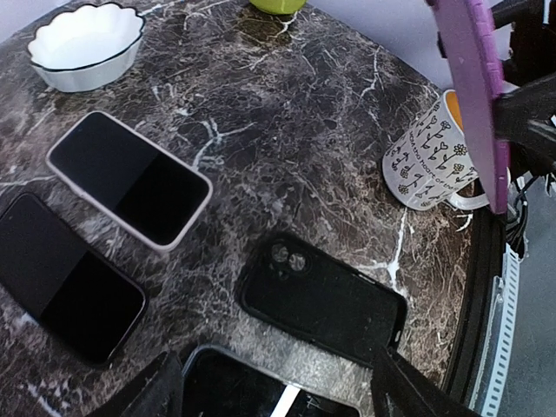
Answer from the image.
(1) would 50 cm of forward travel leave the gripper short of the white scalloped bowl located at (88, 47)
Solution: No
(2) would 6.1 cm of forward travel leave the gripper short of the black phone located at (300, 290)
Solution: Yes
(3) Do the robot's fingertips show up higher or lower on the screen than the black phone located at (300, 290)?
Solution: Lower
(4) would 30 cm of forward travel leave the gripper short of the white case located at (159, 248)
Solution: No
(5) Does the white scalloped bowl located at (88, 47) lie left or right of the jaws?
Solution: Left
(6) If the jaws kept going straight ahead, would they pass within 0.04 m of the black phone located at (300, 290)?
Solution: No
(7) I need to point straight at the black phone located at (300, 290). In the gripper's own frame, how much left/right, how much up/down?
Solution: Right 2.1 cm, then down 7.2 cm
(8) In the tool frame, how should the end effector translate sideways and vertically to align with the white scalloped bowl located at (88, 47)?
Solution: Left 22.4 cm, then up 15.4 cm
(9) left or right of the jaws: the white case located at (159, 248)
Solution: Left
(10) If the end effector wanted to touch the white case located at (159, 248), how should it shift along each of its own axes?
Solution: Left 8.8 cm, then down 2.7 cm, then forward 12.1 cm
